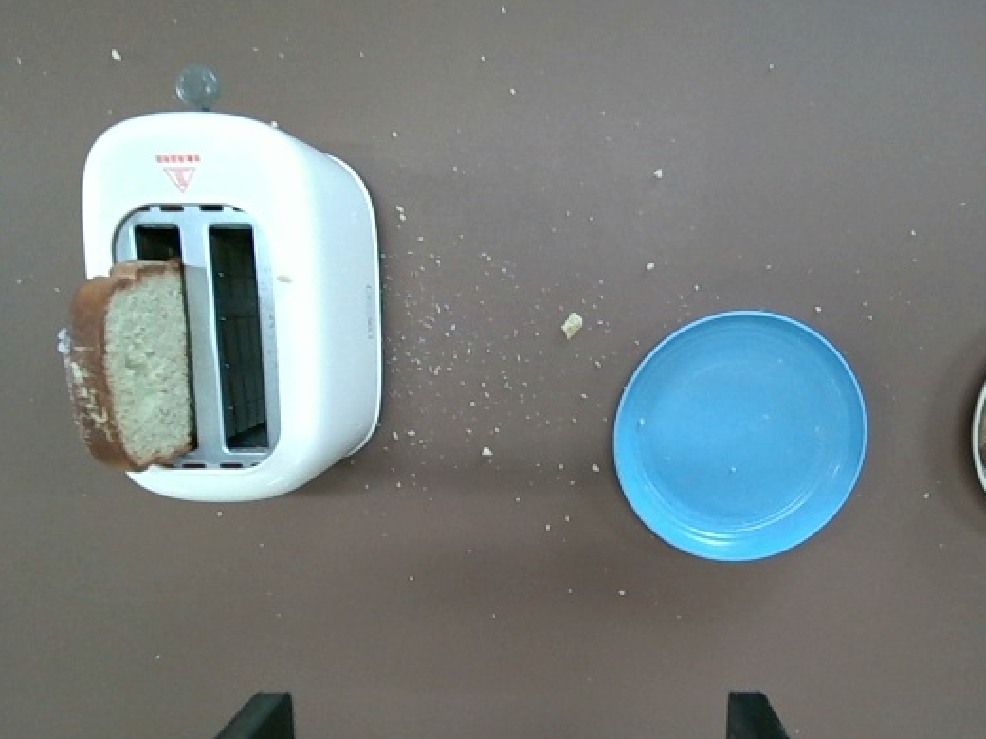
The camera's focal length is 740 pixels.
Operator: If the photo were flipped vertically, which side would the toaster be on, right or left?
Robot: left
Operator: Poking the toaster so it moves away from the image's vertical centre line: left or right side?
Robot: right
